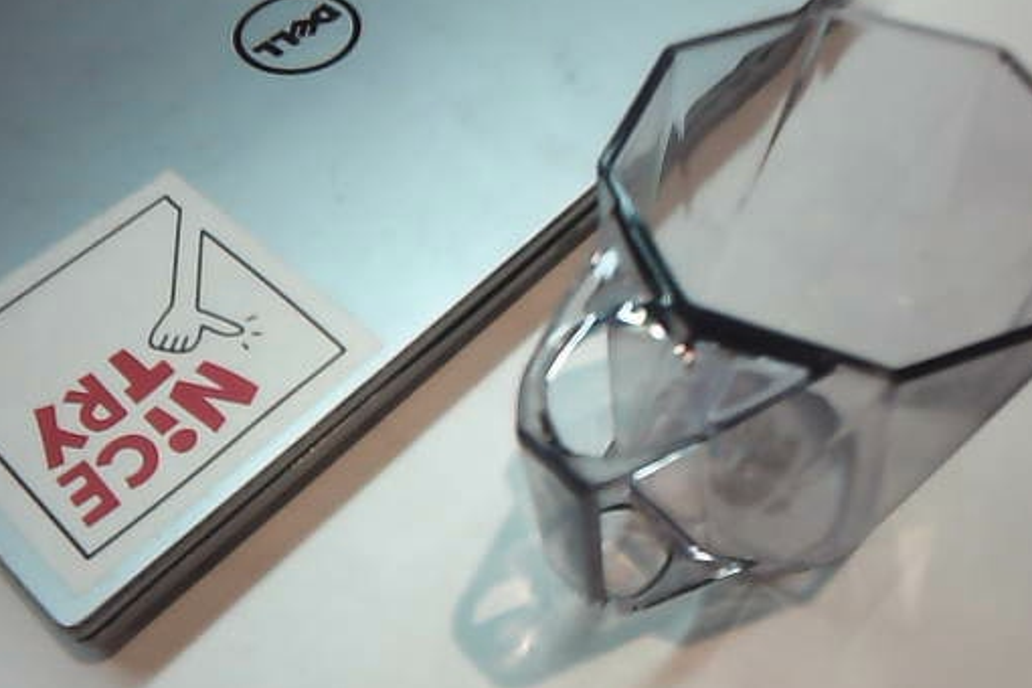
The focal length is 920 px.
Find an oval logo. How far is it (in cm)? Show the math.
Pixel: (296, 31)
Opposite edges: (233, 32), (359, 32)
Apparent span = 359 - 233 = 126 px
Real span ≈ 4.0 cm
Depth = focal length × real span / apparent span = 920 × 4.0 / 126 = 29.2 cm
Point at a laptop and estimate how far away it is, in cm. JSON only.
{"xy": [201, 193], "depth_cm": 25.8}
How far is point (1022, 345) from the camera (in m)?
0.134
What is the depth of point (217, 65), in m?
0.285
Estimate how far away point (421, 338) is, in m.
0.236
